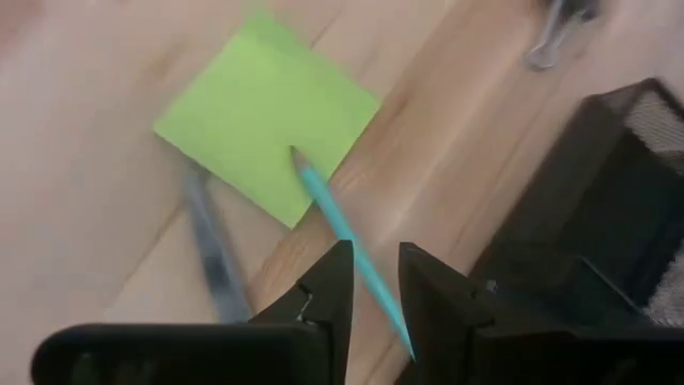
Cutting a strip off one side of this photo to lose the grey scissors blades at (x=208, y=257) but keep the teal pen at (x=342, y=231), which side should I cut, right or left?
left
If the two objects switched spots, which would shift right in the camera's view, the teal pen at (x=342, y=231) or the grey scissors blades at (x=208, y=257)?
the grey scissors blades
